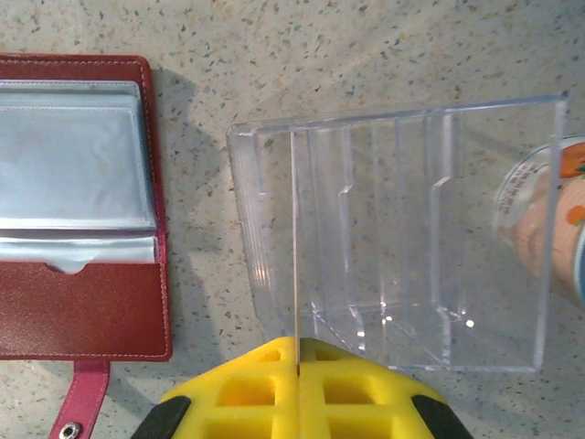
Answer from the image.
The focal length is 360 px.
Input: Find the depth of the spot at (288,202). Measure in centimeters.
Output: Somewhere near 18.2 cm.
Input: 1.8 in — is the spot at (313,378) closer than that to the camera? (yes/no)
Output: No
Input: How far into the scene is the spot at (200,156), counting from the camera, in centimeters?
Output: 17.7 cm, roughly.
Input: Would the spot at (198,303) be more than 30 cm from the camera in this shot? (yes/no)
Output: No
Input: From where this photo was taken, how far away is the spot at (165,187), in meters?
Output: I'd say 0.182 m.
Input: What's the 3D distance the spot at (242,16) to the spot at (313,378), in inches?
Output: roughly 6.1 in
